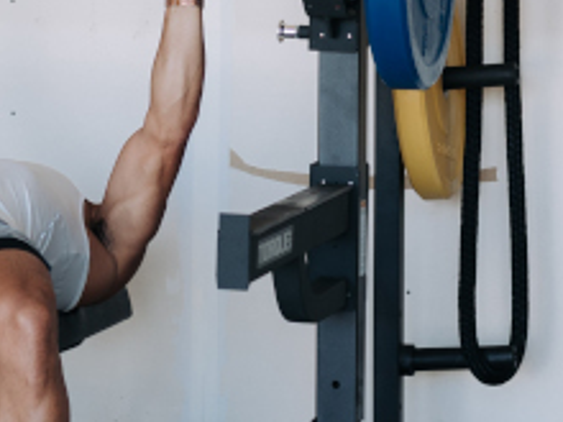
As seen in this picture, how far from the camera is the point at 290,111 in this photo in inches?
150

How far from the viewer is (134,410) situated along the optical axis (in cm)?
393

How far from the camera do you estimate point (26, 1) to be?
3.87m

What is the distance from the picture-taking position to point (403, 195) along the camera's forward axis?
12.1 feet

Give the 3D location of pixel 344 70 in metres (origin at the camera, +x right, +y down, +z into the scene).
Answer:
(0.09, -0.20, 3.14)

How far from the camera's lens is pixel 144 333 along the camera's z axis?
3.91 metres

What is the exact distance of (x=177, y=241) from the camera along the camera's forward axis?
387 cm

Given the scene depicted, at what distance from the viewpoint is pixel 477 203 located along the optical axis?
3645 mm

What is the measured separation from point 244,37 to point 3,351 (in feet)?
3.96

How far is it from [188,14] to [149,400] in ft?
3.36

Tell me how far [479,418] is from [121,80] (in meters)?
0.87

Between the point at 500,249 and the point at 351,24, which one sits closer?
the point at 351,24

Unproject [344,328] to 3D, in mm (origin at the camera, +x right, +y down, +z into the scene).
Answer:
(91, 174, 3194)

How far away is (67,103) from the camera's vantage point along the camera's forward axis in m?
3.87

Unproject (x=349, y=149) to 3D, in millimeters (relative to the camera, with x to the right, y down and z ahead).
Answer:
(98, -90, 3176)

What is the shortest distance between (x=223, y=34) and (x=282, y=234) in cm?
106

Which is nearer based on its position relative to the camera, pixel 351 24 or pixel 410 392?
pixel 351 24

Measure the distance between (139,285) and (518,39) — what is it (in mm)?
833

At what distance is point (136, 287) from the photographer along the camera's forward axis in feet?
12.8

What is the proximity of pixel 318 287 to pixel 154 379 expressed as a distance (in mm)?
862
